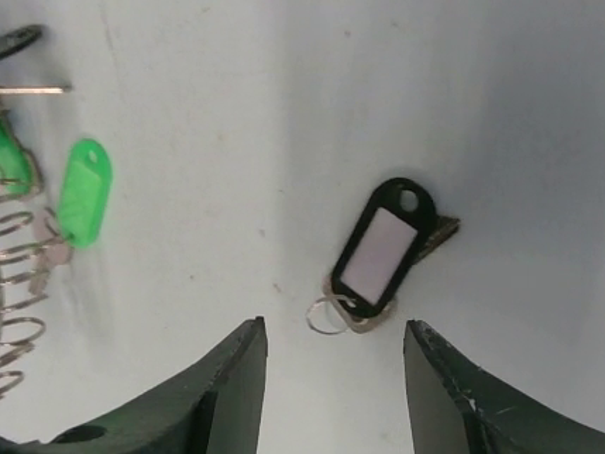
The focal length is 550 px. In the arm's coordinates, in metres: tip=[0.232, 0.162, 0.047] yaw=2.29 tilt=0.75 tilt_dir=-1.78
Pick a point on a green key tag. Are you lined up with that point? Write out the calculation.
Green key tag: at (86, 181)
Where the gripper would land, going straight down: (383, 296)
Offset right in the picture: about -0.130 m
Offset up in the picture: about 0.029 m
Picture right, in the arm's axes = (cos(yaw), sin(yaw)) = (cos(2.29), sin(2.29)) = (-0.659, 0.752)
Picture up, in the arm's axes = (-sin(yaw), cos(yaw)) = (-0.752, -0.659)
Move = offset right * picture right + offset up * picture up = -0.130 * (-0.659, 0.752) + 0.029 * (-0.752, -0.659) = (0.064, -0.117) m
Goal = tip + move = (0.232, 0.162) + (0.064, -0.117) = (0.296, 0.045) m
Distance to move = sqrt(0.064^2 + (-0.117)^2) = 0.133 m
Lined up (within 0.02 m)? 0.133 >= 0.02, so no
